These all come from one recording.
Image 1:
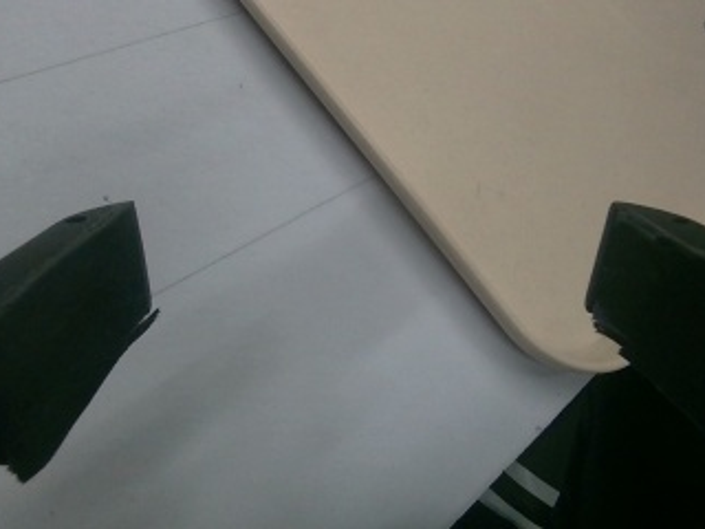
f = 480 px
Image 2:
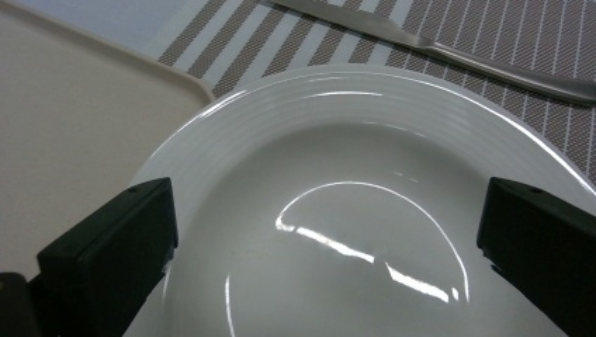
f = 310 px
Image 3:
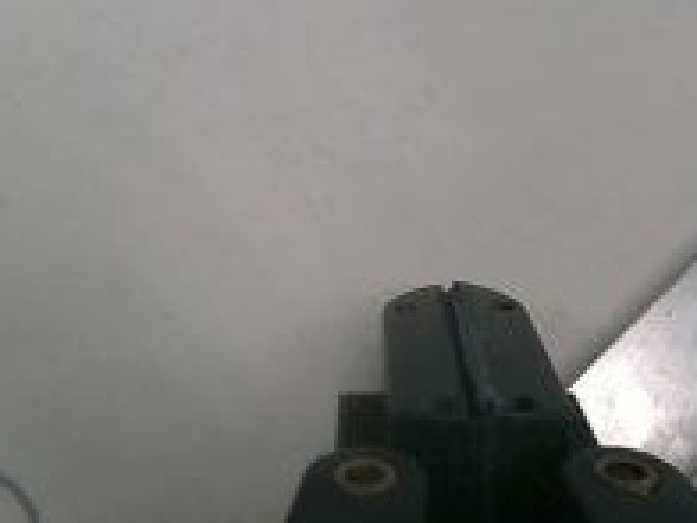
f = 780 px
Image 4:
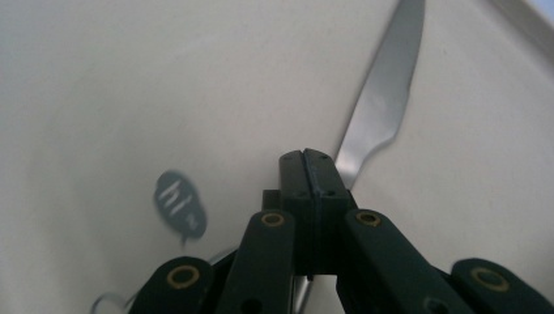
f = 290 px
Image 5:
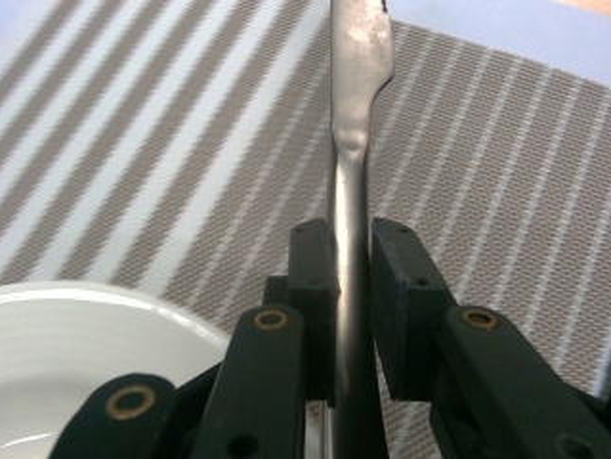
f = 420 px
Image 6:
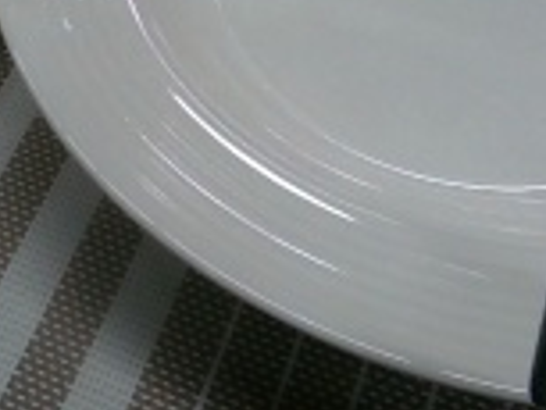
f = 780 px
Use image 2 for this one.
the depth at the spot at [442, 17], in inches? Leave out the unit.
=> 8.5
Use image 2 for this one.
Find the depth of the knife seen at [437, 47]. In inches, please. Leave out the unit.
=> 7.8
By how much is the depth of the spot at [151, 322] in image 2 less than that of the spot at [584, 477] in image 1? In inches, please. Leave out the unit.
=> 2.2
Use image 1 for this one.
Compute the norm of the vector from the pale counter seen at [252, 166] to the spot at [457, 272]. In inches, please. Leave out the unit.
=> 3.4
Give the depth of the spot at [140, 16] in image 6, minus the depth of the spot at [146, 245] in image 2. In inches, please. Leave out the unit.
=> 3.2
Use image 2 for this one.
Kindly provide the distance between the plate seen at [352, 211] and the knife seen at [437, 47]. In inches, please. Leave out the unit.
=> 5.0
